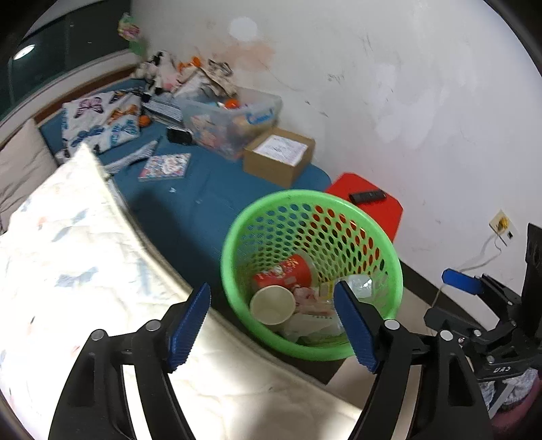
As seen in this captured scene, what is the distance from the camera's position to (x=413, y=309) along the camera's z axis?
0.866 meters

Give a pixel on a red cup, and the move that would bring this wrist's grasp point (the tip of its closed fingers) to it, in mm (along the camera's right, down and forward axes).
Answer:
(288, 272), offset (34, 45, 254)

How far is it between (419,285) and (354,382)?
2.174ft

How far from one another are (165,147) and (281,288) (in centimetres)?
92.6

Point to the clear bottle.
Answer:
[359, 284]

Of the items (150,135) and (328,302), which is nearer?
(328,302)

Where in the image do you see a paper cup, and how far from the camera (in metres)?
(273, 305), 0.326 metres

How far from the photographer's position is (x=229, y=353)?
160 millimetres

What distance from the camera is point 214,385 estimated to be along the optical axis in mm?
140

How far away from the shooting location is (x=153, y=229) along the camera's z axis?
0.592 m

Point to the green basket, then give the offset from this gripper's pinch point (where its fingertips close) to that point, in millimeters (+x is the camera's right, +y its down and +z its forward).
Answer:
[234, 271], offset (-45, 17, 126)

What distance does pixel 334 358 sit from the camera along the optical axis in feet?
0.634

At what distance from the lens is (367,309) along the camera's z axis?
84 millimetres

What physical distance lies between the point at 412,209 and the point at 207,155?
913 mm

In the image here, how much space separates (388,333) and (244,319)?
176mm

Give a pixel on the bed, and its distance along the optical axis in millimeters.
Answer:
[190, 203], 669 millimeters

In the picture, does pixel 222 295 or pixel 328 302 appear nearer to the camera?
pixel 328 302

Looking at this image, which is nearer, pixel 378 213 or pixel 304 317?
pixel 304 317

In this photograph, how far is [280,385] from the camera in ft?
0.483

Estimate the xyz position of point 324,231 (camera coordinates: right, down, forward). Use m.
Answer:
(0.106, 0.002, 0.399)

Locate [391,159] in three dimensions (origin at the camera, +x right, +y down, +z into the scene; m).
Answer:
(0.465, -0.270, 0.669)

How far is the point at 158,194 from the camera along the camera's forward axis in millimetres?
683
